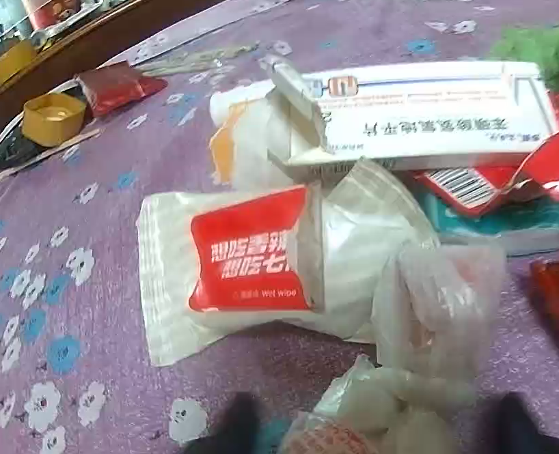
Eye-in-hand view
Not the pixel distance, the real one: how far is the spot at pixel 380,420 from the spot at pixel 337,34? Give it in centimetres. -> Somewhere around 39.0 centimetres.
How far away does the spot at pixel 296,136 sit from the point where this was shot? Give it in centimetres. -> It's roughly 16.8 centimetres from the lens.
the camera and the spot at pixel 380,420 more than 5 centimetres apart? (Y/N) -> Y
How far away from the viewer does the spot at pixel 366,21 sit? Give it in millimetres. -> Estimated at 408 millimetres.
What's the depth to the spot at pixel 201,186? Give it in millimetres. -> It's 252 millimetres away.
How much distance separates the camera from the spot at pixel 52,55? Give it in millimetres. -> 697 millimetres, roughly.
